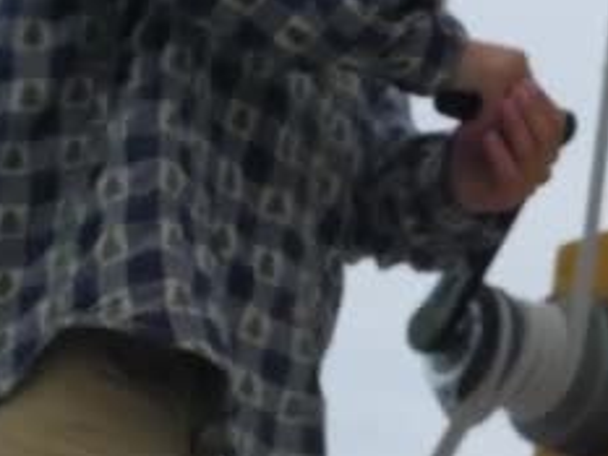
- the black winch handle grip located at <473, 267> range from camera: 289.0 cm
